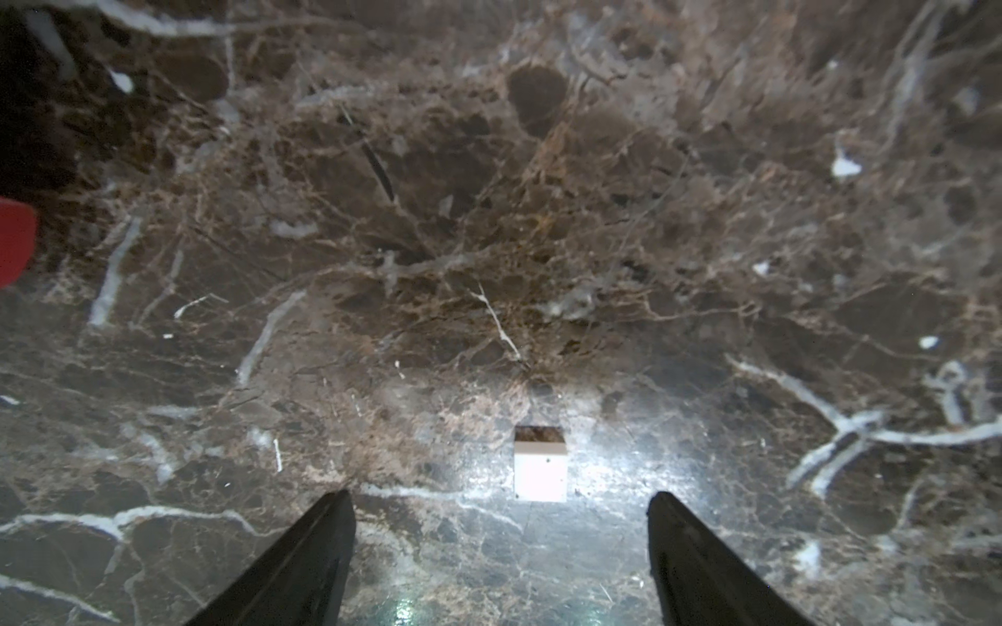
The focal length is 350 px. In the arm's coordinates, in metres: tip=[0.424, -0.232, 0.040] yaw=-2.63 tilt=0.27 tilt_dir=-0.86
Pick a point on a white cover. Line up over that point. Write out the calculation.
White cover: at (540, 469)
Where the gripper would land: (501, 451)
Gap right in the picture ≈ 0.013 m
Gap up in the picture ≈ -0.002 m
Picture right, in the arm's axes = (cos(yaw), sin(yaw)) = (cos(-2.63), sin(-2.63)) = (-0.872, -0.490)
Picture up, in the arm's axes = (-sin(yaw), cos(yaw)) = (0.490, -0.872)
Move = gap right · picture right + gap up · picture up = 0.013 · (-0.872, -0.490) + (-0.002) · (0.490, -0.872) = (-0.012, -0.005) m
Goal = tip + move = (0.424, -0.232) + (-0.012, -0.005) = (0.412, -0.237) m
Distance to move = √((-0.012)² + (-0.005)²) = 0.013 m
Lined up before the move (within 0.02 m)? 0.013 < 0.02, so yes
